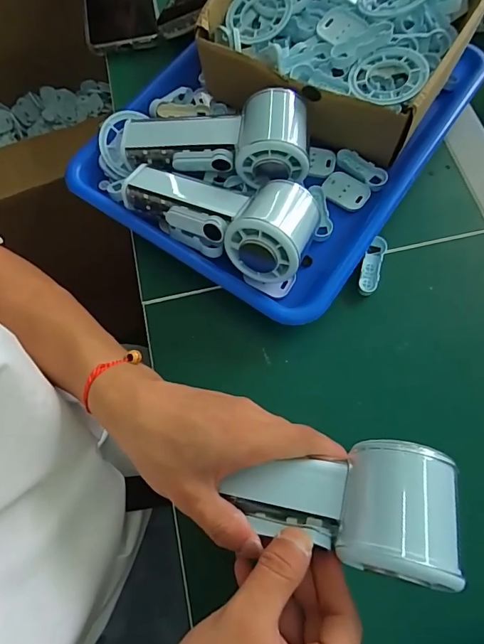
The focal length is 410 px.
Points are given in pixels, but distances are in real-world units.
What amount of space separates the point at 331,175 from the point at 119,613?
39.9cm

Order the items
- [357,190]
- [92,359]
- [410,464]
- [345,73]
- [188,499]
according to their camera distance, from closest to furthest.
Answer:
[410,464]
[188,499]
[92,359]
[345,73]
[357,190]

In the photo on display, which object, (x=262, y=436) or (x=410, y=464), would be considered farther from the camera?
(x=262, y=436)

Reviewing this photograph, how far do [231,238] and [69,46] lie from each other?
2.189ft

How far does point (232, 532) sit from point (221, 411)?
6.4 centimetres

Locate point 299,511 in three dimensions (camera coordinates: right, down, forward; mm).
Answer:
(31, 101, 219)

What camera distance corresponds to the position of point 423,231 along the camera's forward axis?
13.48 inches

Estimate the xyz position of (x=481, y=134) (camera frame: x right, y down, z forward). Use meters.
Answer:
(0.218, -0.170, 0.373)

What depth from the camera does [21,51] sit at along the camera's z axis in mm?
726

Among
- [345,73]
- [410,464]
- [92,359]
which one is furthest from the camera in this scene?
[345,73]

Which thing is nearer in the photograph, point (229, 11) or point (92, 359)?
point (92, 359)

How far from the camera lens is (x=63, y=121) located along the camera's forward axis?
2.697 ft

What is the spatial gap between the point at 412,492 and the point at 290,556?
6.7cm

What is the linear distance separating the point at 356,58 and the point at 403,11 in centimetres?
5.4

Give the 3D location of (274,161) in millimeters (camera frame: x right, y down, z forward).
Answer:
(25, -124, 316)

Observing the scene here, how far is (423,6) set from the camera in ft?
1.048

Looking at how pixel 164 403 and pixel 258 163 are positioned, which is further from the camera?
pixel 258 163

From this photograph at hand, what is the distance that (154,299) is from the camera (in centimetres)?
33.6

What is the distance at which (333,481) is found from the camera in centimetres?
22.2

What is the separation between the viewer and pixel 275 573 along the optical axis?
0.194 metres

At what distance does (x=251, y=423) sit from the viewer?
0.230 meters

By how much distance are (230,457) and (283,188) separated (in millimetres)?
194

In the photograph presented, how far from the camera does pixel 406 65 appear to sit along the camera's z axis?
1.033ft
